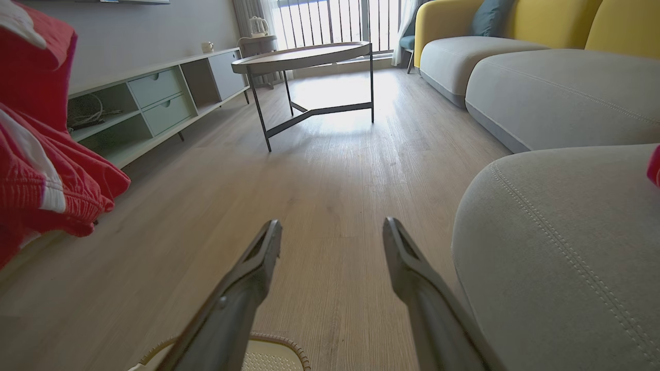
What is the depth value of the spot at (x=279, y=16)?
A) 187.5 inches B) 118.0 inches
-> B)
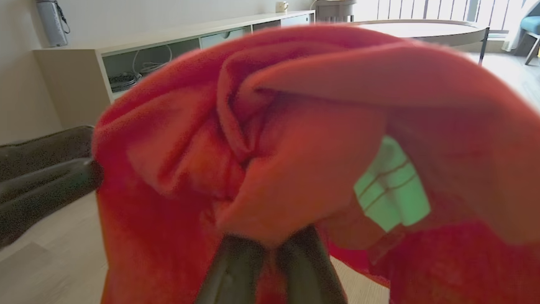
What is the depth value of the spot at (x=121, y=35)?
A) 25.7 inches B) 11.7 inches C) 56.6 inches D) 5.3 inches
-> C)
